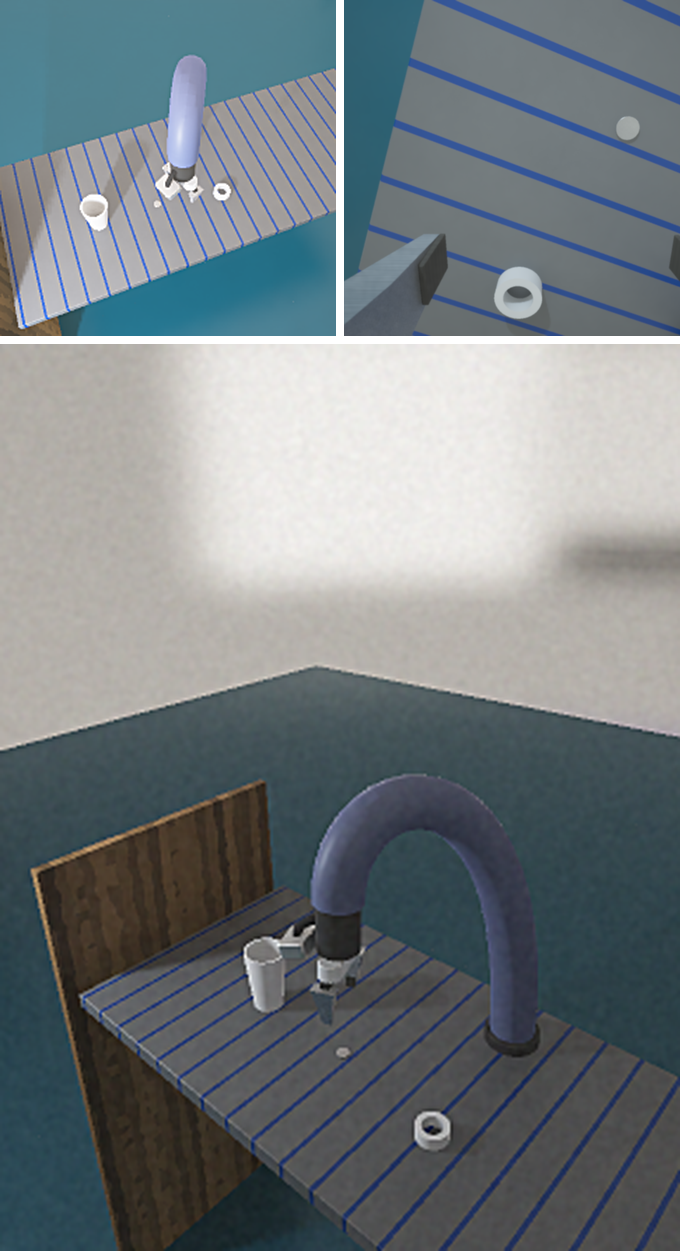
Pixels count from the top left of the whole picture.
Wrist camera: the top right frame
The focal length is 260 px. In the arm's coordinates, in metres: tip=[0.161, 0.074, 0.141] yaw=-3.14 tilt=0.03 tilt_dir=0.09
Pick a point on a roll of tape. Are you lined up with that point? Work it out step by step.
Roll of tape: at (517, 304)
Spot straight below the gripper: (549, 156)
Offset right in the picture ≈ -0.031 m
Offset up in the picture ≈ -0.165 m
Picture right, in the arm's axes = (cos(yaw), sin(yaw)) = (cos(-3.14), sin(-3.14)) = (-1.000, -0.002)
Picture up, in the arm's axes = (-sin(yaw), cos(yaw)) = (0.002, -1.000)
Move = offset right · picture right + offset up · picture up = -0.031 · (-1.000, -0.002) + (-0.165) · (0.002, -1.000) = (0.031, 0.165) m
Target = tip + move = (0.161, 0.074) + (0.031, 0.165) = (0.192, 0.239) m
Distance to move = √(0.031² + 0.165²) = 0.168 m
Lined up (within 0.02 m)? 0.168 ≥ 0.02, so no
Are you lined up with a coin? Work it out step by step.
Coin: at (627, 127)
Spot straight below the gripper: (549, 156)
Offset right in the picture ≈ 0.072 m
Offset up in the picture ≈ 0.030 m
Picture right, in the arm's axes = (cos(yaw), sin(yaw)) = (cos(-3.14), sin(-3.14)) = (-1.000, -0.002)
Picture up, in the arm's axes = (-sin(yaw), cos(yaw)) = (0.002, -1.000)
Move = offset right · picture right + offset up · picture up = 0.072 · (-1.000, -0.002) + 0.030 · (0.002, -1.000) = (-0.072, -0.030) m
Target = tip + move = (0.161, 0.074) + (-0.072, -0.030) = (0.089, 0.044) m
Distance to move = √((-0.072)² + (-0.030)²) = 0.078 m
Lined up (within 0.02 m)? 0.078 ≥ 0.02, so no
